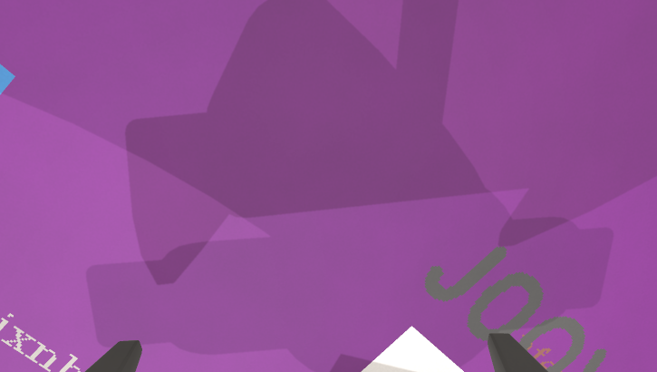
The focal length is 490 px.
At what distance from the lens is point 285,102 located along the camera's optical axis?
0.497ft

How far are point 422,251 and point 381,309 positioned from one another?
26 millimetres

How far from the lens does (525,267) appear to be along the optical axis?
0.173 meters

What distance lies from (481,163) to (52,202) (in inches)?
5.47

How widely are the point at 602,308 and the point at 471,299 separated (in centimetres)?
5.1

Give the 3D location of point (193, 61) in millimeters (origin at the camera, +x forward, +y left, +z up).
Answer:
(147, 40, 37)

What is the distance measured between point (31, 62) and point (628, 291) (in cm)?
21.5

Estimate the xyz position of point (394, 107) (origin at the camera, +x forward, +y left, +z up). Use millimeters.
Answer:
(154, -21, 25)

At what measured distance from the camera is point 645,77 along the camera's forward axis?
15.6 centimetres

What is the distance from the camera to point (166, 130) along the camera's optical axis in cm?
15.2

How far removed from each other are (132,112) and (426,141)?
0.092m

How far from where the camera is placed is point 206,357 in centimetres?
17.5

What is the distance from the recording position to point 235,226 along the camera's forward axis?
0.531ft

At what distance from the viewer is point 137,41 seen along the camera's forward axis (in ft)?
0.473

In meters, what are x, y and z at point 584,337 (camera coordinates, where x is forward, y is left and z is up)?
(0.183, -0.098, -0.058)

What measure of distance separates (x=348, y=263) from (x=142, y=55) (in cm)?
9.2

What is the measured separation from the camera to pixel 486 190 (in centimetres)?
16.3

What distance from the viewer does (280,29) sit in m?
0.146
